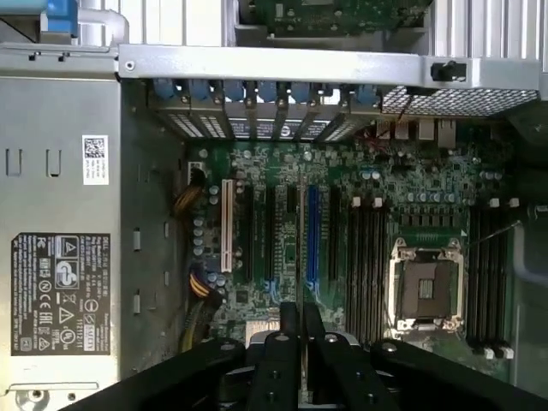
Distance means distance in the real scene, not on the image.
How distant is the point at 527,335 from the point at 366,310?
156mm

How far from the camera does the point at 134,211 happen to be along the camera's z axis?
0.198 metres

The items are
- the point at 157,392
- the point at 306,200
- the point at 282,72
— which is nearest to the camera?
the point at 157,392

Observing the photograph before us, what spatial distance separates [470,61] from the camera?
0.589 ft

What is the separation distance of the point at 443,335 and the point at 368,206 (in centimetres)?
15.2

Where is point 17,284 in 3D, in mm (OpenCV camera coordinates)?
(-133, 39, 173)

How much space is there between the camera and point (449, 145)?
11.96 inches

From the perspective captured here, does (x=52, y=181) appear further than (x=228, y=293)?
No

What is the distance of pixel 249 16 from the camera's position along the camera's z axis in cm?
29.4

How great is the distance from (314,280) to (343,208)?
75mm

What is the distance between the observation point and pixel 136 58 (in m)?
0.170

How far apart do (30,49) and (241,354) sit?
183mm

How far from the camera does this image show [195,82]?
0.197 m

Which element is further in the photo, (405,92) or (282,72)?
(405,92)

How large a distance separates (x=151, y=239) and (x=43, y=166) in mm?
79

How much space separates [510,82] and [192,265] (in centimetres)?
27.7

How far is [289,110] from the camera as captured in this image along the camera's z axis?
0.228 m

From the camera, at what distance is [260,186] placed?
1.072ft

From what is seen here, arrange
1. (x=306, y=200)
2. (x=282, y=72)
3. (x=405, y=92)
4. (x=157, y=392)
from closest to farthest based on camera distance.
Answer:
(x=157, y=392), (x=282, y=72), (x=405, y=92), (x=306, y=200)

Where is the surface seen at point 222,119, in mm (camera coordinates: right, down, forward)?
(-37, -65, 242)

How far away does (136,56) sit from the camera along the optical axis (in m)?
0.170

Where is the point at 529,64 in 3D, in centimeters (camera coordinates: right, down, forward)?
(13.9, -7.9, 18.1)
